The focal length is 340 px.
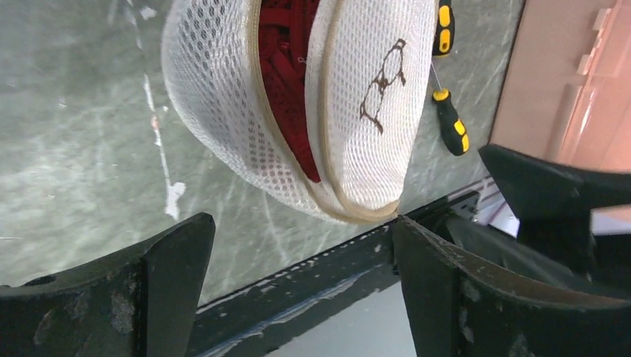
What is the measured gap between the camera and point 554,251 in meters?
0.24

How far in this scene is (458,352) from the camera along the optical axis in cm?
8.1

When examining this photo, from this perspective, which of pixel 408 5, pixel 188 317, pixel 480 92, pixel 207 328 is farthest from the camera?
pixel 480 92

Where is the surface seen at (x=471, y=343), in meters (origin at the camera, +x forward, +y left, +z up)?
(0.075, -0.035, -0.037)

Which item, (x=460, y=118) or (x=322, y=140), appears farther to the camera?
(x=460, y=118)

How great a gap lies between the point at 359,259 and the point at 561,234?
0.24 meters

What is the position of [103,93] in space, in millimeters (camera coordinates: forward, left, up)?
(213, 134, 53)

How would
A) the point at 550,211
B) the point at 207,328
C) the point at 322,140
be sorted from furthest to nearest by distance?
the point at 207,328 > the point at 550,211 > the point at 322,140

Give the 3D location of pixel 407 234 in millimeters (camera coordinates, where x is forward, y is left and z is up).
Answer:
(124, -34, -20)

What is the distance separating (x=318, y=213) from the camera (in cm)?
19.1

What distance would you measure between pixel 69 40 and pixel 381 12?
0.576ft

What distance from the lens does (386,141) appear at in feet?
0.73

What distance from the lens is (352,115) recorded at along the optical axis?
0.18 m

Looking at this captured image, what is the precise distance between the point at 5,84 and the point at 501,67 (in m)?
0.53

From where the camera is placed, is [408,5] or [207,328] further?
[207,328]

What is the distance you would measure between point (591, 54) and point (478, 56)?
0.11m

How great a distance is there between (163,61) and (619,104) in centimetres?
46.7

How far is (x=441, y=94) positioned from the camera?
0.39m

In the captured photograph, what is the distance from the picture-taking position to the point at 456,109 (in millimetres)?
445

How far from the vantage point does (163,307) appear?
101mm

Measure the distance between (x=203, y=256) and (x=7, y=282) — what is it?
18.5 centimetres

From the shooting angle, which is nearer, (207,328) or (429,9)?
(429,9)

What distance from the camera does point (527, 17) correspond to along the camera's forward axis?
435 mm
